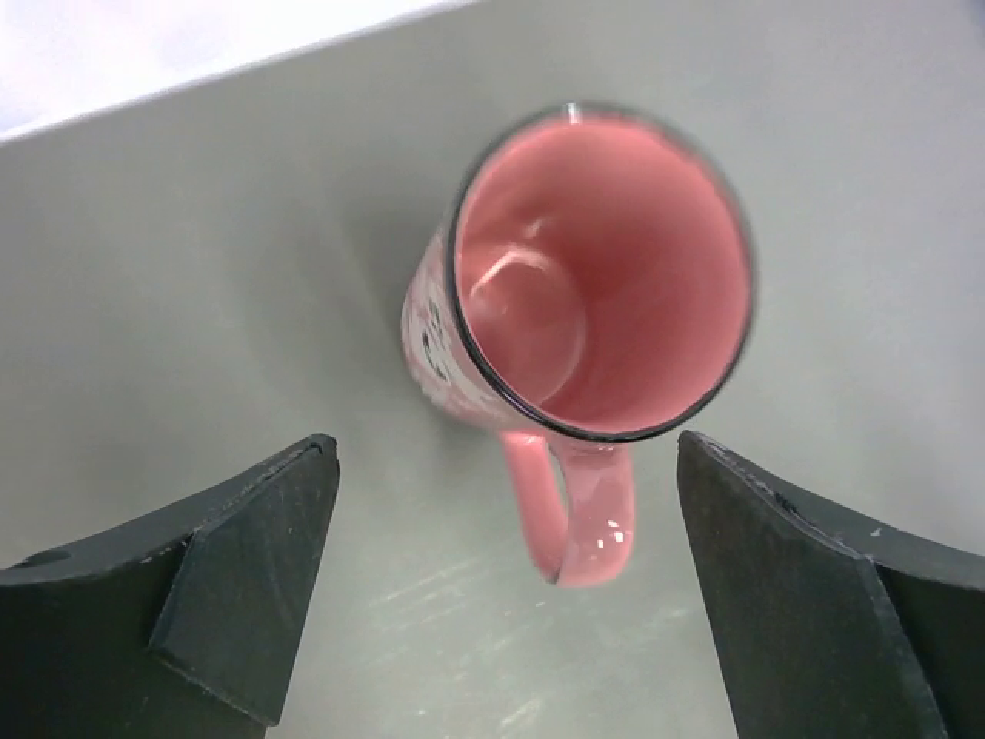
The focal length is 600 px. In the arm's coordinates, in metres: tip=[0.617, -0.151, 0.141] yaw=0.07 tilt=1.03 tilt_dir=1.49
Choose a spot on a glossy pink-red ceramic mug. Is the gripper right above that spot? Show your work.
Glossy pink-red ceramic mug: pixel (579, 300)
Where the gripper would land: (445, 451)
Offset right in the image ~ 0.057 m
Offset up in the image ~ 0.065 m
Image right, in the arm's axes = (cos(yaw), sin(yaw)) = (cos(0.07), sin(0.07)) = (0.998, 0.070)
Image up, in the arm's axes = (-sin(yaw), cos(yaw)) = (-0.070, 0.998)
Move = offset right * image right + offset up * image up = 0.057 * (0.998, 0.070) + 0.065 * (-0.070, 0.998) = (0.052, 0.069) m
Goal = tip + move = (0.617, -0.151) + (0.052, 0.069) = (0.669, -0.082) m
Distance to move = sqrt(0.052**2 + 0.069**2) = 0.086 m
Lined up (within 0.02 m)? 0.086 >= 0.02, so no
